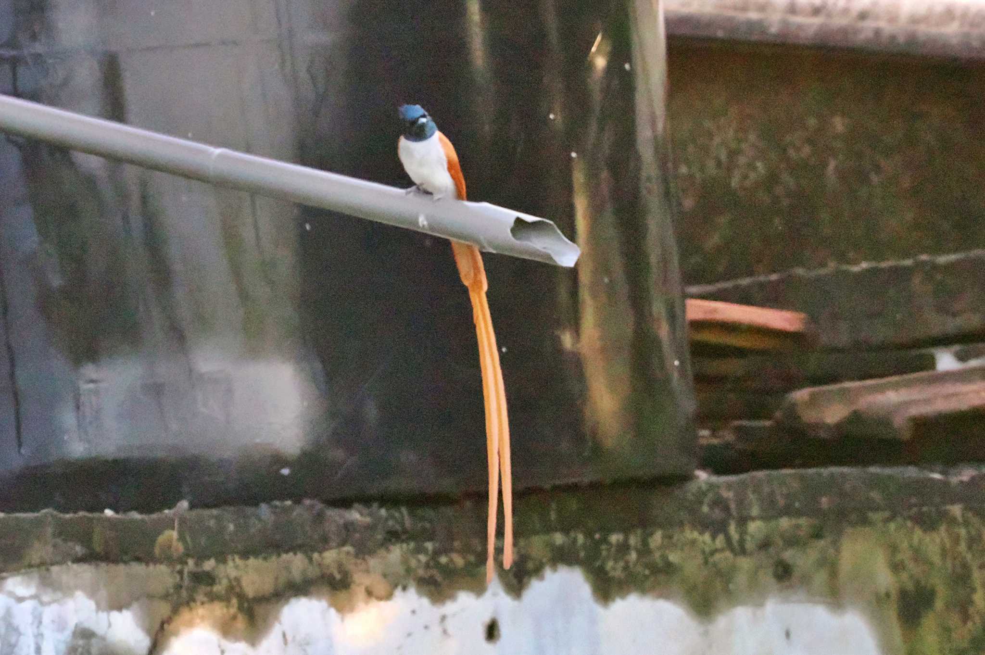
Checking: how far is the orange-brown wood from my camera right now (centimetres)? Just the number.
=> 97.1
